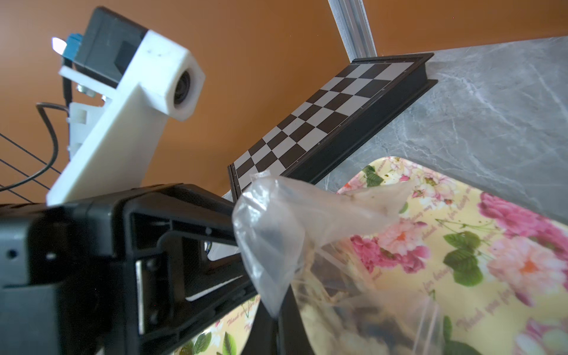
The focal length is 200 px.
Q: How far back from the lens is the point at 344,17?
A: ~422 mm
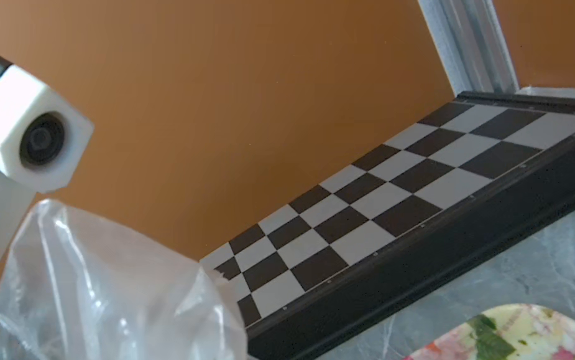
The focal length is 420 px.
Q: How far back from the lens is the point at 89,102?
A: ~430 mm
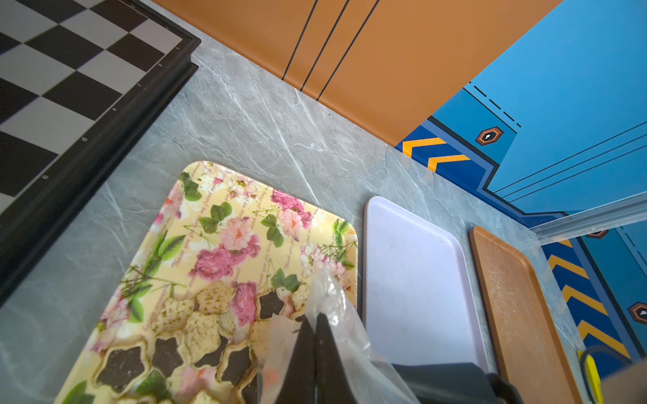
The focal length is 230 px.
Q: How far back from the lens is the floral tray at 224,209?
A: ~237 mm
